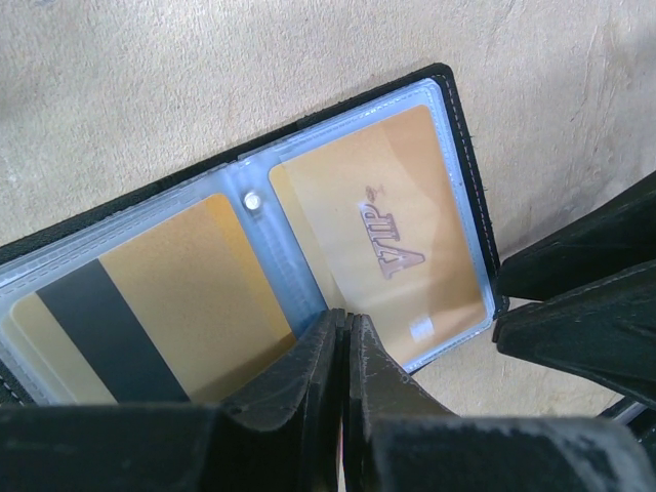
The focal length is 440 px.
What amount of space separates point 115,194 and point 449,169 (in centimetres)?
10.3

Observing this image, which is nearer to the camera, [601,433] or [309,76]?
[601,433]

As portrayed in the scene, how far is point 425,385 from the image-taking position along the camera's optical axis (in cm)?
18.0

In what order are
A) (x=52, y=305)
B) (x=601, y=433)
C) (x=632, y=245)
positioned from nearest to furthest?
(x=601, y=433) → (x=52, y=305) → (x=632, y=245)

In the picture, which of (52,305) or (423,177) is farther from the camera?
(423,177)

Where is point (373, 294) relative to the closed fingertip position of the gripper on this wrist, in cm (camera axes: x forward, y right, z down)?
(0.1, 1.0, -0.9)

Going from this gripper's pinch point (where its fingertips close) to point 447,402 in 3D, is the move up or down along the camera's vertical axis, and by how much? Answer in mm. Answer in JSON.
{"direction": "down", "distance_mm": 42}

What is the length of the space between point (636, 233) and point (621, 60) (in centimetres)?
10.3

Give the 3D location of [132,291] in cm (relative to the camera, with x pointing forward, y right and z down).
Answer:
(12.1, -5.1, 1.2)

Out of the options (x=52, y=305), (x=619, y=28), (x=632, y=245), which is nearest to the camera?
(x=52, y=305)

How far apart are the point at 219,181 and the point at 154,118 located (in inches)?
0.93

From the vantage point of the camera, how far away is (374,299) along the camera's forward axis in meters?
0.150

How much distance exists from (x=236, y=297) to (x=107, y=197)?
0.043 meters

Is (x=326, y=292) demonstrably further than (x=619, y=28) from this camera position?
No

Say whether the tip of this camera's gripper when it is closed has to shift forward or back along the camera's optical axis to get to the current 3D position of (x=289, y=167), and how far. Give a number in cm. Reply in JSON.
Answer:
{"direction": "back", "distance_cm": 1.8}

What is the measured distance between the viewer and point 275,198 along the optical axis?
13.1 cm

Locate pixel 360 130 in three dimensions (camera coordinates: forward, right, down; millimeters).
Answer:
(136, 10, -35)

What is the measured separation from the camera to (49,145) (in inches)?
4.51

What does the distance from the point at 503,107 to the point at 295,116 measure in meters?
0.086

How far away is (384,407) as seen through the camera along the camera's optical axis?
0.072 m

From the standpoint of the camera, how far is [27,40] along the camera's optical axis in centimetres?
10.9

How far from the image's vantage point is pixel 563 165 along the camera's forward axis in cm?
18.6

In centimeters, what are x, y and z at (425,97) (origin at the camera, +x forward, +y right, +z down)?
(14.2, 3.2, -4.8)

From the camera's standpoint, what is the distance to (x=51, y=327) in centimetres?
11.8

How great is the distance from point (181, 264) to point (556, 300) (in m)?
0.109

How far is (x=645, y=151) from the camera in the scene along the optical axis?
208 millimetres

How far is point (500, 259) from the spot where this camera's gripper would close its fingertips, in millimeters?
78
